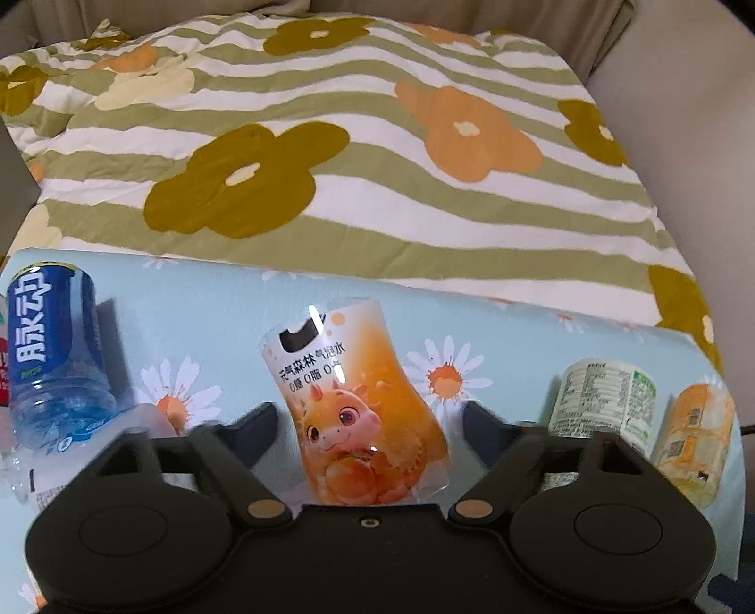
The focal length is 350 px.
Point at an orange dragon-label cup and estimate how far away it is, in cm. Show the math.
Location: (364, 402)
Endpoints: (294, 427), (412, 386)
Size in pixels = sqrt((412 - 294)**2 + (427 - 386)**2) = 125 px
Real size ~ 4.5 cm
Distance = focal length * real size / size in pixels = 350 * 4.5 / 125 = 12.6 cm
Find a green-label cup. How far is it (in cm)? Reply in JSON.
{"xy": [604, 402], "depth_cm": 13.9}
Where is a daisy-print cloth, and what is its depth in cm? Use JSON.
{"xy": [519, 331], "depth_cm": 20.5}
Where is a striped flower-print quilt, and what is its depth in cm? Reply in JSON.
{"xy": [331, 142], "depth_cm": 44.5}
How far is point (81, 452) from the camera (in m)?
0.098
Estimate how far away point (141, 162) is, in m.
0.450
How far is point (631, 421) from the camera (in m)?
0.129
